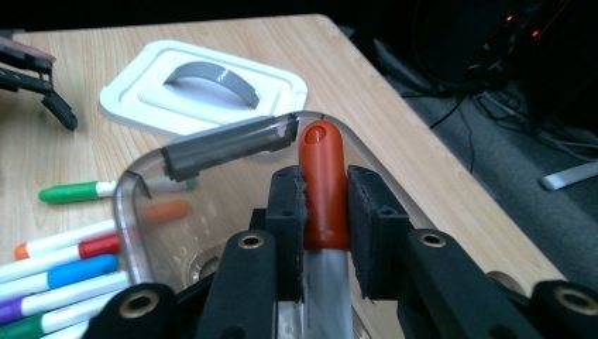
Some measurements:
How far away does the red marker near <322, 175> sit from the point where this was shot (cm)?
9.6
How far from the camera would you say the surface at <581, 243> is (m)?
1.255
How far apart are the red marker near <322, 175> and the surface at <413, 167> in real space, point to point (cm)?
33.8
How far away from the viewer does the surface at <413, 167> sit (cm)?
40.2
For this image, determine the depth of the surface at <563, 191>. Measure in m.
1.422
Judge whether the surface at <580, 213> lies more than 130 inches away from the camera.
no
